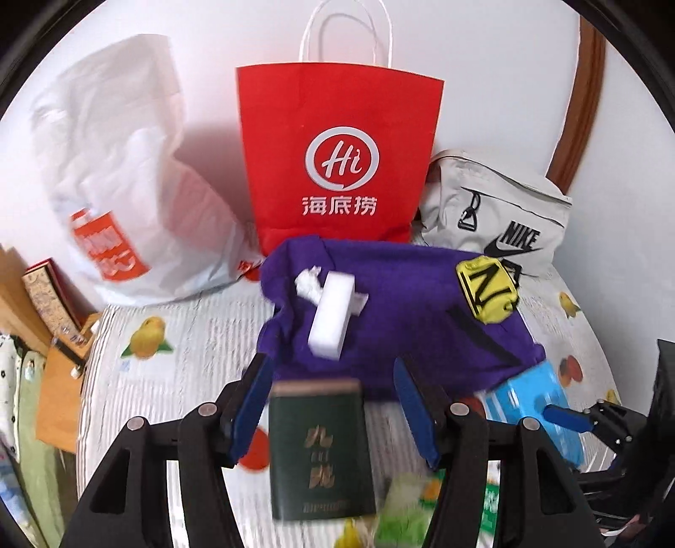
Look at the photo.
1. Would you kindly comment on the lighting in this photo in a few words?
Bright, with a pale white background
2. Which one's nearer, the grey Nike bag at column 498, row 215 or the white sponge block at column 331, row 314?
the white sponge block
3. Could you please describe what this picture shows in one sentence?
A gripper with blue-tipped fingers reaches over a table with a fruit-print cover, which holds a purple cloth, a dark green book-like item and several bags set against a white wall.
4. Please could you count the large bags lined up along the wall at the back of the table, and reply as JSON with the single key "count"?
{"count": 3}
